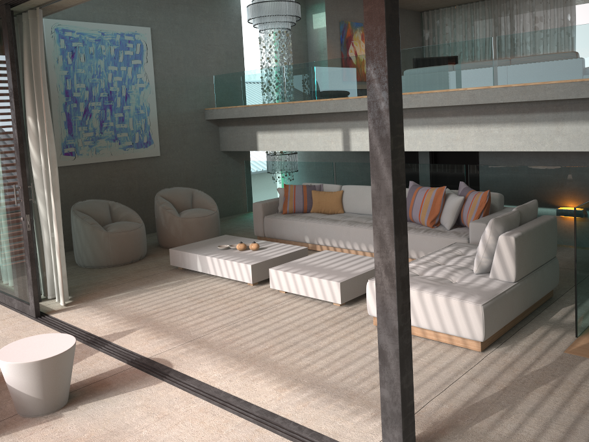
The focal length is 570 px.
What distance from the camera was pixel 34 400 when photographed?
366 centimetres

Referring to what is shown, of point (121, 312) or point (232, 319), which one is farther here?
point (121, 312)

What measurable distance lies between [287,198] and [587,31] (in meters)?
4.17

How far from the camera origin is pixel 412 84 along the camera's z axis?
731 cm

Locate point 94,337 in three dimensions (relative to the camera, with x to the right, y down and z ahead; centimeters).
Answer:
(-170, 98, 497)

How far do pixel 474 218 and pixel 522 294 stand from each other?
5.64ft

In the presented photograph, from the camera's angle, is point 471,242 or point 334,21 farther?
point 334,21

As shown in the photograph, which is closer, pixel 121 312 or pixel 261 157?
pixel 121 312

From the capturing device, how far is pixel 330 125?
8434mm

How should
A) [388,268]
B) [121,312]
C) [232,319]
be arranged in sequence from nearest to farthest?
[388,268] → [232,319] → [121,312]

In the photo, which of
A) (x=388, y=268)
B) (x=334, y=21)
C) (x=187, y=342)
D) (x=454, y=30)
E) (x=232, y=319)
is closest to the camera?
(x=388, y=268)

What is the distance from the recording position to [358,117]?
8076mm

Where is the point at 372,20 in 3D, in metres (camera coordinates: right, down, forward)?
(0.37, -0.94, 2.64)

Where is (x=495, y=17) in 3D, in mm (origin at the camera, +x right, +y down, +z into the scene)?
(4892, -4919, 13599)

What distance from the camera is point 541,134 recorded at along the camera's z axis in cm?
645

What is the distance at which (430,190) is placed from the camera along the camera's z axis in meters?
6.69

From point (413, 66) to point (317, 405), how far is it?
497 centimetres

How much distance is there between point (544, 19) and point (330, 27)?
5.21 metres

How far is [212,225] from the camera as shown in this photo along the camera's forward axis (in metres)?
8.17

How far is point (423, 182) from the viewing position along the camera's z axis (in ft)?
26.7

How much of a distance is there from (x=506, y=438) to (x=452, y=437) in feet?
0.90

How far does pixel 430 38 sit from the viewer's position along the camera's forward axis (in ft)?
48.5

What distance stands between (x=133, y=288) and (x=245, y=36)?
19.9 feet
